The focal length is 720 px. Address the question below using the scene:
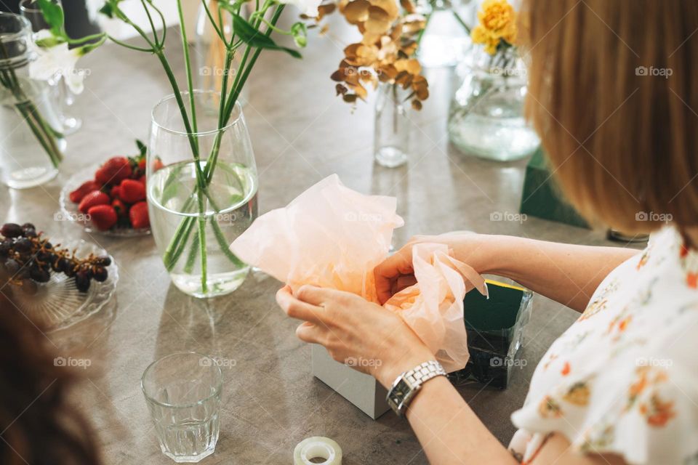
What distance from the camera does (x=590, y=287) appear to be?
1024mm

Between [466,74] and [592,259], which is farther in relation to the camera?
[466,74]

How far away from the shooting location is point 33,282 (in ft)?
3.79

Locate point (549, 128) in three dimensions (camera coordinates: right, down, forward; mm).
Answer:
(194, -101, 701)

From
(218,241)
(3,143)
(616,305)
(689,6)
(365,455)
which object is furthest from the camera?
(3,143)

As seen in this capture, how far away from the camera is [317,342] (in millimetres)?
921

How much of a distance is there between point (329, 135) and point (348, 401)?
2.51 ft

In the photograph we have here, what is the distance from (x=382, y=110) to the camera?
1.47 m

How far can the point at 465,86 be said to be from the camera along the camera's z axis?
1.52 meters

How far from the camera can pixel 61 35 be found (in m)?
0.92

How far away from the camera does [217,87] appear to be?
1.64 m

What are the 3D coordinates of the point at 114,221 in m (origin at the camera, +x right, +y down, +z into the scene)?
(-0.42, -0.02, 1.31)

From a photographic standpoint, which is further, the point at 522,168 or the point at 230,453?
the point at 522,168

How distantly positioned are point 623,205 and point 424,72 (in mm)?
1143

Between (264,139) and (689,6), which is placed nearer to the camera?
(689,6)

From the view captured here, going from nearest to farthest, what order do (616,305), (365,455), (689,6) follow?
(689,6) < (616,305) < (365,455)

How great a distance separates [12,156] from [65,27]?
2.19 feet

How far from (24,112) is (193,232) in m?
0.53

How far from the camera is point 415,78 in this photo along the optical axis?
1.33 m

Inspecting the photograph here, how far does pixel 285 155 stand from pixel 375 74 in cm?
29

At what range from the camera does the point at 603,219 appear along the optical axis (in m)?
0.73

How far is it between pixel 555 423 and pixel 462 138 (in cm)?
95

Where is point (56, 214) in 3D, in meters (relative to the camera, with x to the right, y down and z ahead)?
(-0.55, -0.03, 1.36)
